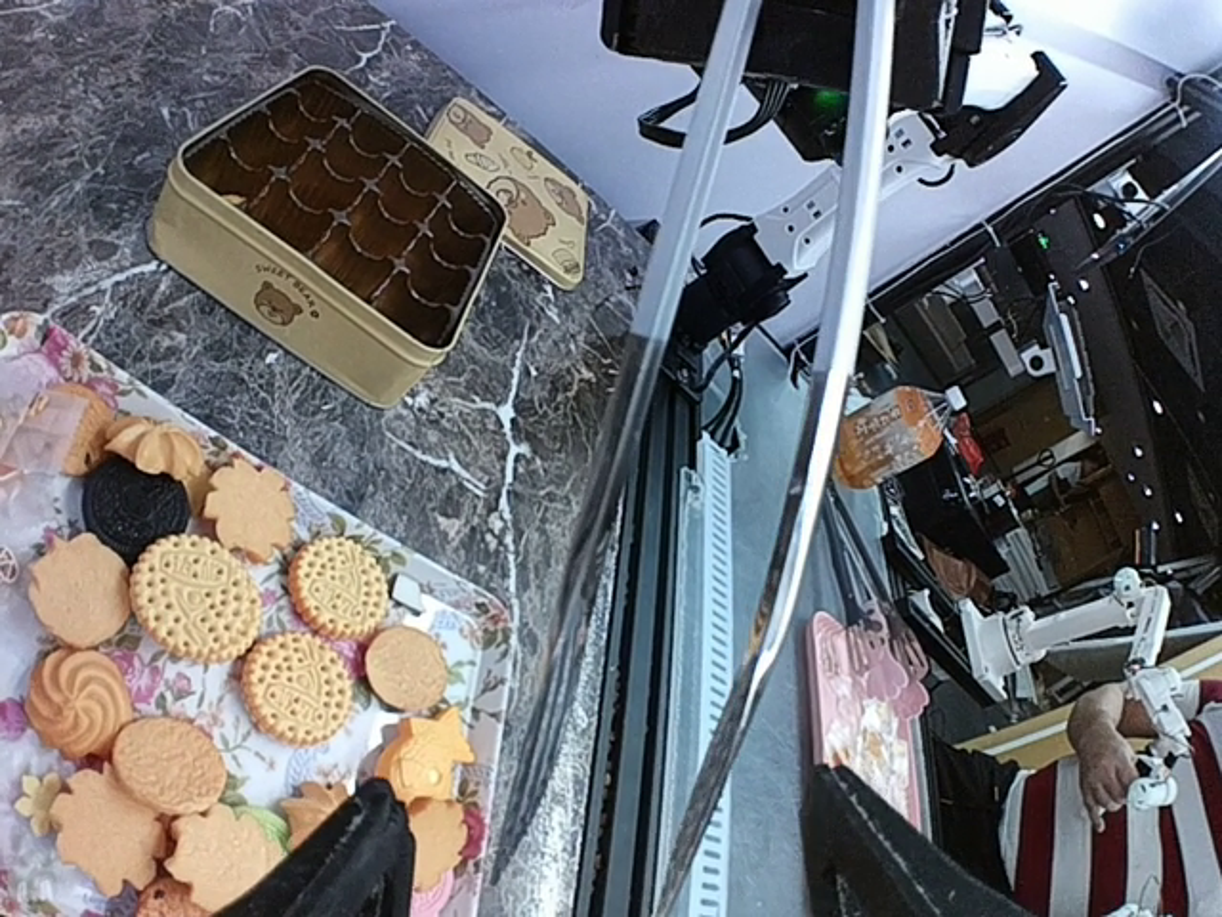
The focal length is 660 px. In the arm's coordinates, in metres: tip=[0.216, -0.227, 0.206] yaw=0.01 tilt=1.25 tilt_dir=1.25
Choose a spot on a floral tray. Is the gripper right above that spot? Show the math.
Floral tray: pixel (41, 505)
Going straight down, the gripper lands at: (269, 839)
Error right in the image ~ -0.121 m
Error up in the image ~ 0.092 m
Image right, in the arm's axes = (cos(yaw), sin(yaw)) = (cos(0.01), sin(0.01)) = (1.000, 0.010)
Image up, in the arm's axes = (-sin(yaw), cos(yaw)) = (-0.010, 1.000)
Move = error right * image right + error up * image up = -0.121 * (1.000, 0.010) + 0.092 * (-0.010, 1.000) = (-0.122, 0.091) m
Target = tip + move = (0.216, -0.227) + (-0.122, 0.091) = (0.094, -0.136) m
Distance to move = sqrt((-0.122)**2 + 0.091**2) = 0.152 m
Lined up (within 0.02 m)? 0.152 >= 0.02, so no
